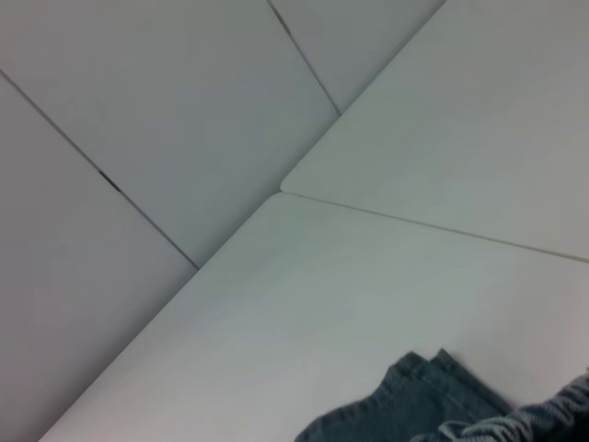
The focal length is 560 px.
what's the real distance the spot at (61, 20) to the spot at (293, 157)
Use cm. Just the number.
44
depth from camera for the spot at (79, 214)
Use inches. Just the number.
33
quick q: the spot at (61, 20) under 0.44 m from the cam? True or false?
False
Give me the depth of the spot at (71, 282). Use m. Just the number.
0.85
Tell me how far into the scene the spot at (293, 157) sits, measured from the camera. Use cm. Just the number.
103
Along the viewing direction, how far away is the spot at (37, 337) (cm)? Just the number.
83
